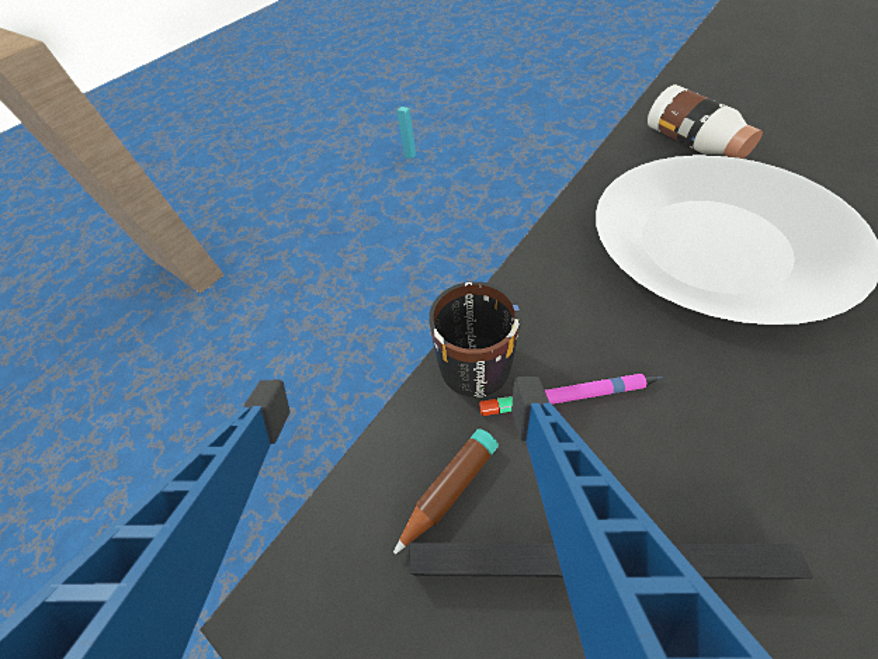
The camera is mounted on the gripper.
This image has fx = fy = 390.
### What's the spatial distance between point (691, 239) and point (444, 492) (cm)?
about 31.2 centimeters

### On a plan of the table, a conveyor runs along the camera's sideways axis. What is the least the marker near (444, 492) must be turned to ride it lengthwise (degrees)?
about 49°

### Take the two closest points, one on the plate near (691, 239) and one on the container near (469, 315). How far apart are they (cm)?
about 11.2 centimeters

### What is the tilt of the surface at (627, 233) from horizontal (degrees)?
about 24°

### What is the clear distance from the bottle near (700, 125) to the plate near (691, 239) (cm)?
about 1.4 centimeters

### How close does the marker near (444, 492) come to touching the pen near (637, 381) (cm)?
about 1.3 centimeters

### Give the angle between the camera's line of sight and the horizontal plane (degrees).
about 54°

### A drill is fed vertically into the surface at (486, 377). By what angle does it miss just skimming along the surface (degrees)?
about 2°

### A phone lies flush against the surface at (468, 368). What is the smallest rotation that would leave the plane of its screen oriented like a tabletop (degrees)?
about 89°

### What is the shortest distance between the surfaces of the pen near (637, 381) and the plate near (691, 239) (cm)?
about 5.6 centimeters

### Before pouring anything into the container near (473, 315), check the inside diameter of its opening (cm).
about 5.3 centimeters

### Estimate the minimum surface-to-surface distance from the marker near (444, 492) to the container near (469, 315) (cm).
about 2.8 centimeters

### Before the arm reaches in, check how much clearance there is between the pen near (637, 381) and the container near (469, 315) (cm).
about 0.6 centimeters

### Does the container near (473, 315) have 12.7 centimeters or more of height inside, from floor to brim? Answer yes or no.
no

